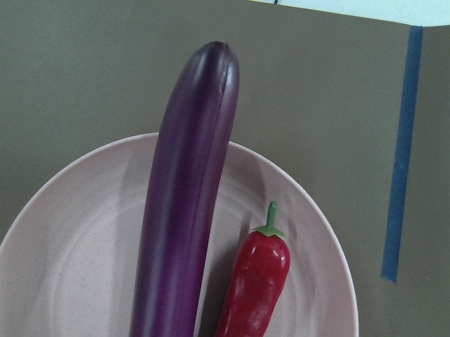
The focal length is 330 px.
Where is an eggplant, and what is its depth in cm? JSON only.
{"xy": [199, 116], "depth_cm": 16.6}
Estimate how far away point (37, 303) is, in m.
0.21
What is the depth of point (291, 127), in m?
0.24
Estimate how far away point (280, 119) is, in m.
0.24
